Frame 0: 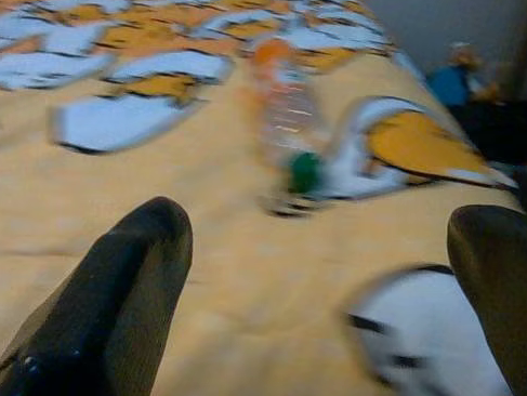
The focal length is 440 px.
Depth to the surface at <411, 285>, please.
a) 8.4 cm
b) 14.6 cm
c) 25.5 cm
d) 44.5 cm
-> c
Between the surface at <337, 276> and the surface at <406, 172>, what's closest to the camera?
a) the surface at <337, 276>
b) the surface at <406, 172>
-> a
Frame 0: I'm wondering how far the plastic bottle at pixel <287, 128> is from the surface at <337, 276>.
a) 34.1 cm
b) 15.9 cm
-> b
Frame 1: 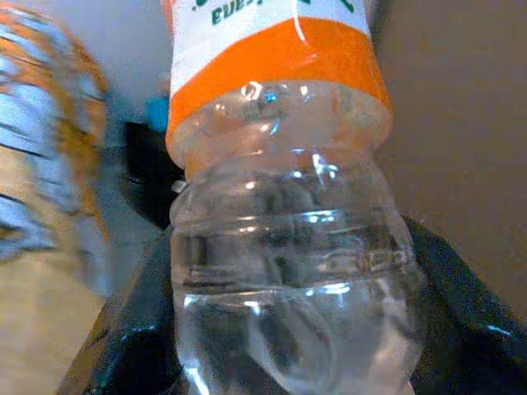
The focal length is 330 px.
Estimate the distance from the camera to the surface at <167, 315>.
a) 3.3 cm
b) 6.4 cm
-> b
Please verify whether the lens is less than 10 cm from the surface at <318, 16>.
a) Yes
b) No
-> a
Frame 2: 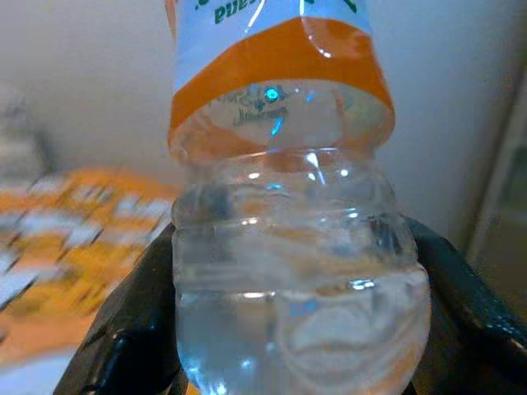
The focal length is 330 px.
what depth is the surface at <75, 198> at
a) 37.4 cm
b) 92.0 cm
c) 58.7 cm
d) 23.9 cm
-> b
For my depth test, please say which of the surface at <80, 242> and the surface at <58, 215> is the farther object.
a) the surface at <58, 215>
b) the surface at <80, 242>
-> a
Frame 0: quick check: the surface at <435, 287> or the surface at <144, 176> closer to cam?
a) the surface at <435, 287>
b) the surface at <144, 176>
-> a
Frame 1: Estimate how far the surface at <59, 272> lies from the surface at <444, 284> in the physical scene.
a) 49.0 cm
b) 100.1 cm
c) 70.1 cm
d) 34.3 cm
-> d
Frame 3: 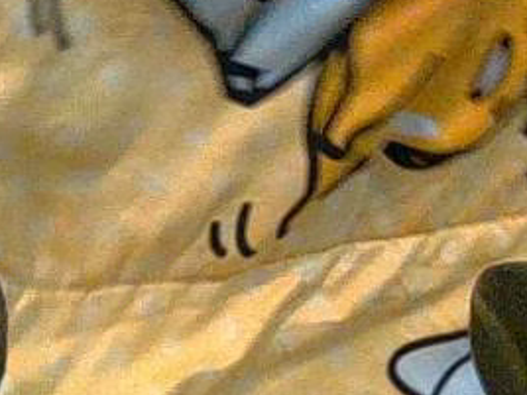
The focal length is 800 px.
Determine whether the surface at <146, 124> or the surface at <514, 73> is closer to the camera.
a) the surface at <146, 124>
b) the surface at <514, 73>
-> a
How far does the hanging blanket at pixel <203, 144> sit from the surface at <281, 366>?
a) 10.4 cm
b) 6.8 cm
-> a
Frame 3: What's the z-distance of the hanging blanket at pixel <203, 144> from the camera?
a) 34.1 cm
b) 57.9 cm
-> a
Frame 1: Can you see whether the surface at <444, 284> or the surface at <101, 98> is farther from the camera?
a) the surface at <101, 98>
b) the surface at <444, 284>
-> a
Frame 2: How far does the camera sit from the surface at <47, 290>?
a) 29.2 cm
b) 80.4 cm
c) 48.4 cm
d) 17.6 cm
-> c
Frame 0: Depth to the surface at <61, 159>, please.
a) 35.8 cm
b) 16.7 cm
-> a
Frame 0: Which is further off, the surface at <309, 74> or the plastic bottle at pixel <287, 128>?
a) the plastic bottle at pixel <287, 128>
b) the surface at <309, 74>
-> b
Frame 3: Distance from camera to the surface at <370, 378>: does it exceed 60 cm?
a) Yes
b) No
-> b
